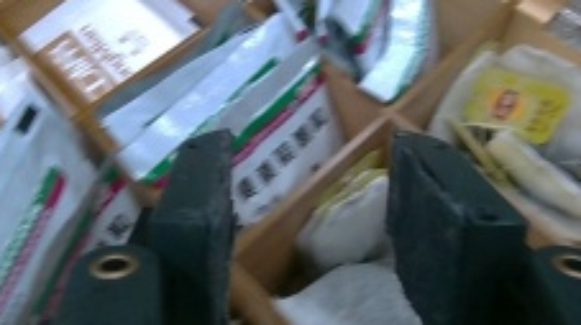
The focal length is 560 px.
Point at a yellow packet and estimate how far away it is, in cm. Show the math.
Pixel: (518, 103)
Endpoints: (473, 90), (560, 119)
Span in the image = sqrt((560 - 473)**2 + (119 - 90)**2) = 92 px
True span ~ 3.1 cm
Depth = focal length * true span / span in the image = 560 * 3.1 / 92 = 18.9 cm
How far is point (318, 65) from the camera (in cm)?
18.3
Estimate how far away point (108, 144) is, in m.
0.17
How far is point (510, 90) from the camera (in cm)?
19.9
